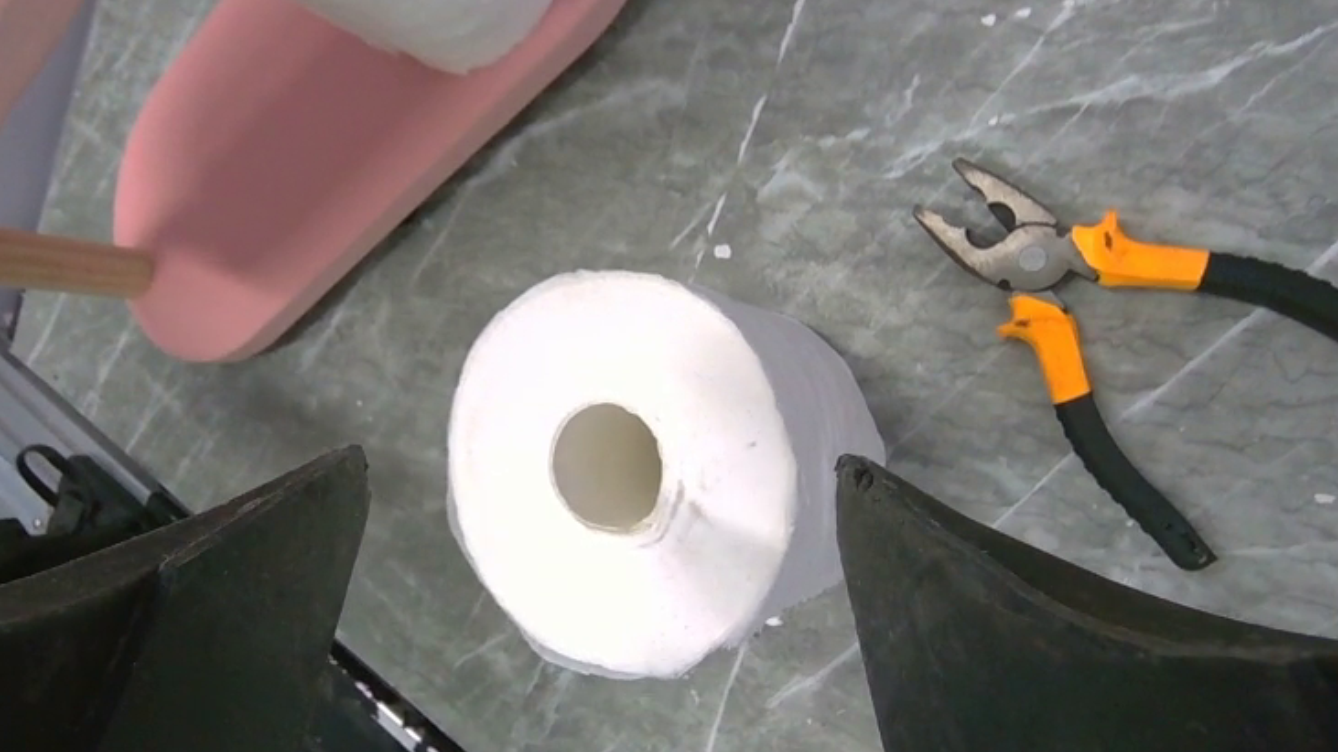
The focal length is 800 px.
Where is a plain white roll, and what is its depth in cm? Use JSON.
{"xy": [661, 414], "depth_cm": 21.2}
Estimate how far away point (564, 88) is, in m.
0.356
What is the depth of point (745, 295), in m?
0.310
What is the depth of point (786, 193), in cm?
30.4
